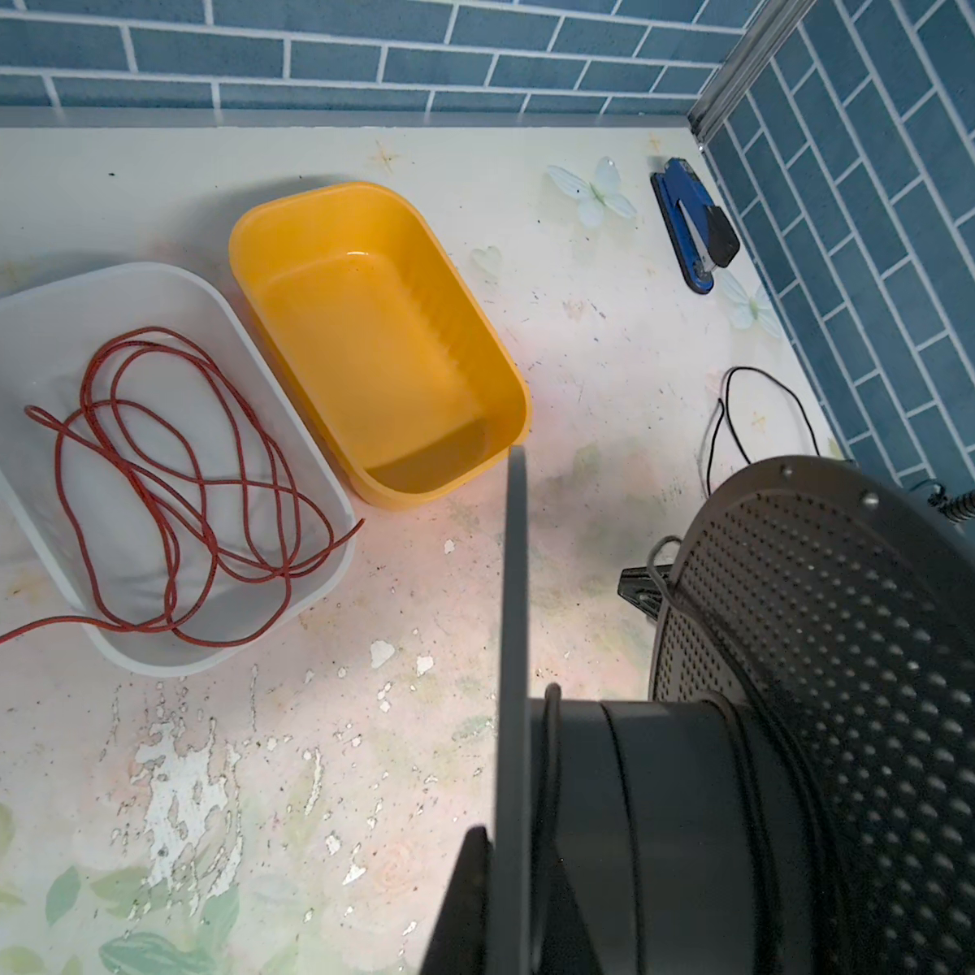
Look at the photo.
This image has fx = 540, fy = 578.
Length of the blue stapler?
I'd say 5.4 in.
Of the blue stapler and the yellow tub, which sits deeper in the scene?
The blue stapler is farther.
